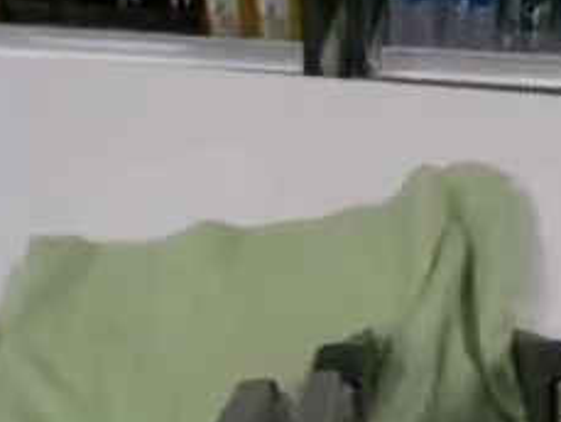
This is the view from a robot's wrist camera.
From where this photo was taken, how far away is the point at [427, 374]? 23.1 centimetres
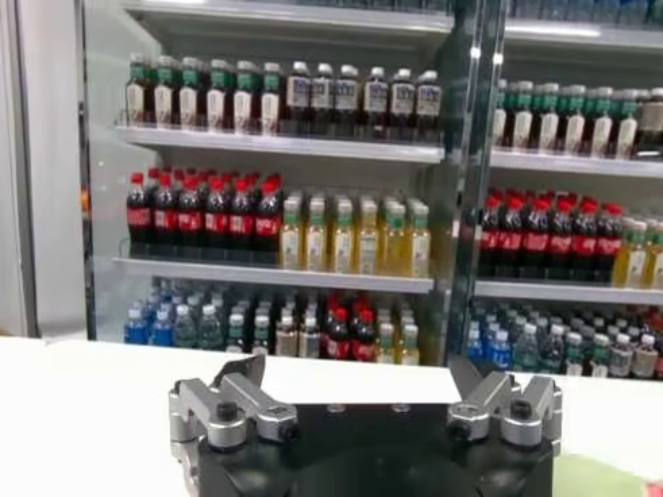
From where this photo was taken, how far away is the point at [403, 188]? 153.3 centimetres
